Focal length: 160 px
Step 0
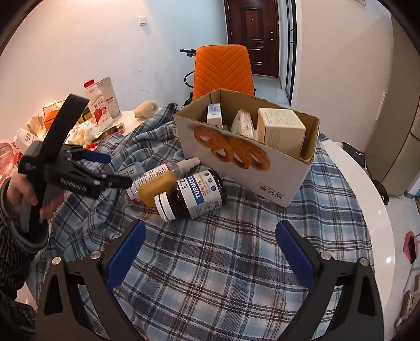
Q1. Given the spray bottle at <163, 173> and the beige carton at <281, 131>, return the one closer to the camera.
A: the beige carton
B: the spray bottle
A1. A

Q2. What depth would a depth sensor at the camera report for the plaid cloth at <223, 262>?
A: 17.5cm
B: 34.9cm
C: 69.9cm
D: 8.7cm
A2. A

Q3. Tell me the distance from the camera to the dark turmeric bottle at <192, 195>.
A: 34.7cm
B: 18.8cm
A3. B

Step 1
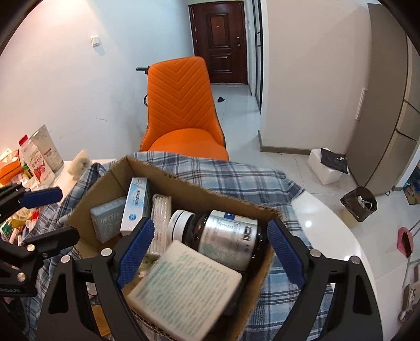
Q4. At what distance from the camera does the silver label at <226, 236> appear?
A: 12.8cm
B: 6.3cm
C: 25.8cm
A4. A

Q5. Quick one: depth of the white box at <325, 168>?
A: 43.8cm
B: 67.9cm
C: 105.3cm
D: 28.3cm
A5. C

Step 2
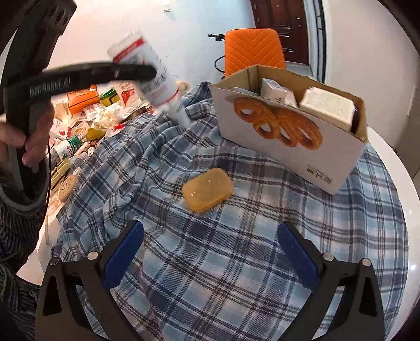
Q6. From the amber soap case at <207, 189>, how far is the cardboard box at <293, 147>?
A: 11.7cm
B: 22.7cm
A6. A

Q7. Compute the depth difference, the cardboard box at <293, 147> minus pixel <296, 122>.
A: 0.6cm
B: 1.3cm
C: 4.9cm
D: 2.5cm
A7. D

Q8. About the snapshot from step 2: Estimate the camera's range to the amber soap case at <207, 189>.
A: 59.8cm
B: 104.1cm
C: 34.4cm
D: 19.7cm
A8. D

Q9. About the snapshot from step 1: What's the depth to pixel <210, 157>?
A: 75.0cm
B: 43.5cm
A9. A

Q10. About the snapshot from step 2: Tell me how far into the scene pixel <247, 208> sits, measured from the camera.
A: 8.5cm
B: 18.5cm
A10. B

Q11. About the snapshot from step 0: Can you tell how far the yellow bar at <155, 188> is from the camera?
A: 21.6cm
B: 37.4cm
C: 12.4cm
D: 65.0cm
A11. A

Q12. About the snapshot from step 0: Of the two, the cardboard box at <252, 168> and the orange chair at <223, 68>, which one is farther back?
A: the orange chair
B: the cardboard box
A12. A

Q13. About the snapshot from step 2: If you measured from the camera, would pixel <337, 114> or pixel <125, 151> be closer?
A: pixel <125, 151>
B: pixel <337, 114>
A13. B

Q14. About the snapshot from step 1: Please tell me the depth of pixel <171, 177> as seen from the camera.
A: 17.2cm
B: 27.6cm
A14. A

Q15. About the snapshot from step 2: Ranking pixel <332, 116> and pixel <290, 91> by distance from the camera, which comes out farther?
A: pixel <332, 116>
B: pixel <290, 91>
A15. B

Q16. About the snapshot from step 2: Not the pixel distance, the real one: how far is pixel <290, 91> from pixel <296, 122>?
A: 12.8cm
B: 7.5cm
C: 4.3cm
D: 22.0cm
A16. A

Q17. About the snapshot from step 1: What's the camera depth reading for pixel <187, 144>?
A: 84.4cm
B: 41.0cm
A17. A

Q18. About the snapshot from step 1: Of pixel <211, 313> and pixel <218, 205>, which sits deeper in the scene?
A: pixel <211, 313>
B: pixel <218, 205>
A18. B

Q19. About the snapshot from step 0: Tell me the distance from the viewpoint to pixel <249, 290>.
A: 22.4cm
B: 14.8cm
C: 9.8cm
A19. B

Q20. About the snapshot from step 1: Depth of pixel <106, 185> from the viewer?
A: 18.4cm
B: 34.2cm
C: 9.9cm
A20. A

